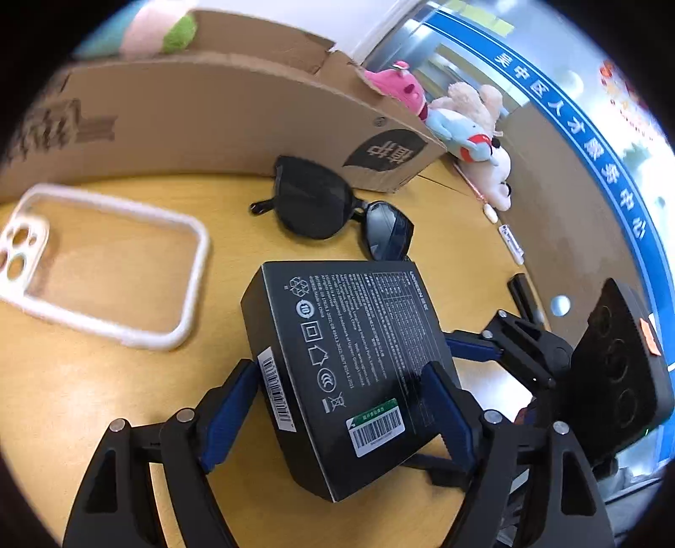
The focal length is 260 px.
Quick one: depth of the spot at (355, 127), in cm? Return JSON.
Answer:
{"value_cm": 15.5}
Tell me if the spot at (440, 164) is farther away than the spot at (412, 493). Return JSON.
Answer:
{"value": true}
Tell me how far into the scene the long brown cardboard carton at (220, 122) sits, measured from the camera. In cm, please. Return JSON.
Answer:
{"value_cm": 11.3}
Order the spot at (396, 502) and the spot at (288, 465) by distance to the camera: which is closest? Return JSON.
Answer:
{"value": "spot at (288, 465)"}
Tell me the distance from the viewpoint to the spot at (310, 466). In cm, please. Return JSON.
Answer:
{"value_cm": 8.5}
The long brown cardboard carton at (220, 122) from the spot at (412, 493), distance, in cm? Return JSON.
Answer:
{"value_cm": 26.2}
Find the depth of the spot at (316, 358). In cm, please. Return JSON.
Answer:
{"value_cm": 9.6}
